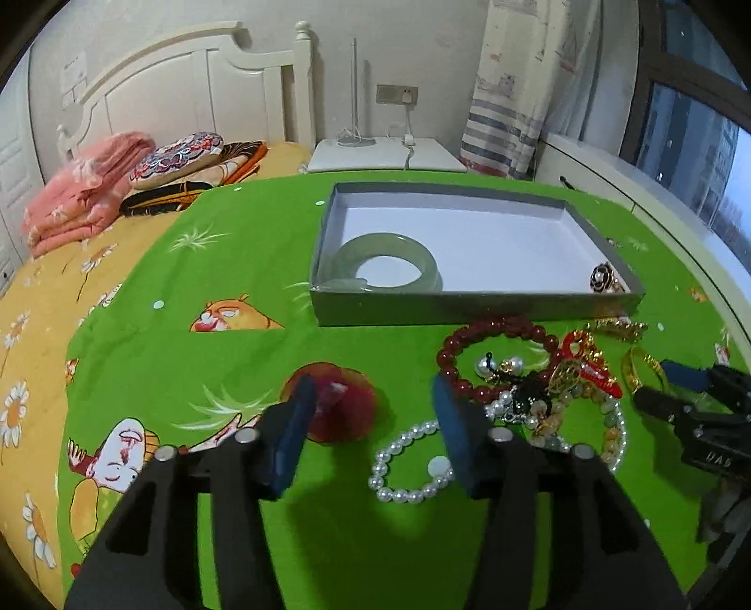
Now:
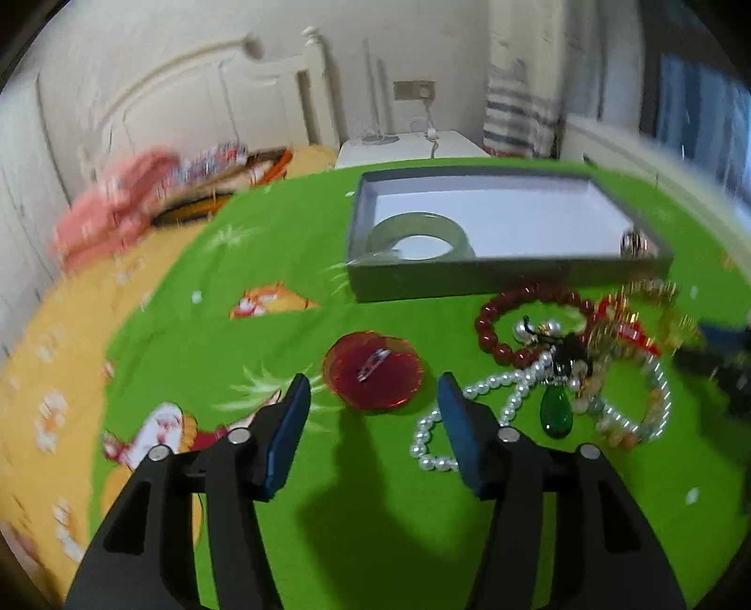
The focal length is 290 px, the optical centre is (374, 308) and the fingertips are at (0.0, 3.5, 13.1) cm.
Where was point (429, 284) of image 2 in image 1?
[393, 312]
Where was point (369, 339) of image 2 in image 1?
[328, 370]
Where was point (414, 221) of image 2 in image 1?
[383, 241]
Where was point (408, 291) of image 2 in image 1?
[371, 319]
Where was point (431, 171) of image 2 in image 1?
[405, 186]
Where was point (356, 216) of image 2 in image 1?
[325, 231]
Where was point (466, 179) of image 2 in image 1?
[439, 197]
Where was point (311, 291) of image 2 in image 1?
[274, 309]
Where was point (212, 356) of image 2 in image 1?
[172, 372]
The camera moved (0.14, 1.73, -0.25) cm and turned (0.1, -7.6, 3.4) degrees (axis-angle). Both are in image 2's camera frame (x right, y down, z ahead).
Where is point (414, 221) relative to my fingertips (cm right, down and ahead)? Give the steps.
Match in image 1: (383, 241)
Lens distortion: too large to triangulate
Estimated depth ≈ 23.1 cm
Right of the camera ≈ 3.3 cm
Down from the camera ≈ -7.3 cm
Offset = (right, down, depth) - fingertips = (3.3, -7.3, 23.1) - (0.0, 3.5, 13.1) = (3.3, -10.8, 10.0) cm
Between the fingers? no
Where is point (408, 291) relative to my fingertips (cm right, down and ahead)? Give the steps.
Match in image 1: (371, 319)
Lens distortion: small
With the camera's turn undone = (371, 319) rotated by (-0.1, 7.6, -3.4) degrees = (410, 319)
Parallax in y = 319 - 291 = 28 px
Pixels from centre = 319 - 308 = 11 px
Depth = (focal length × move down - pixels from centre × move ahead) / parallax = (290 × 1.73 - 11 × (-0.25)) / 28 = (501.7 - (-2.75)) / 28 = 504.45 / 28 = 18.0 cm
Right of the camera = (x - centre x) × depth / focal length = (408 - 374) × 18.0 / 290 = 2.1 cm
Down from the camera = (y - centre y) × depth / focal length = (291 - 308) × 18.0 / 290 = -1.1 cm
Offset = (right, down, depth) - fingertips = (2.1, -1.1, 18.0) - (0.0, 3.5, 13.1) = (2.1, -4.6, 4.9) cm
Between the fingers? no
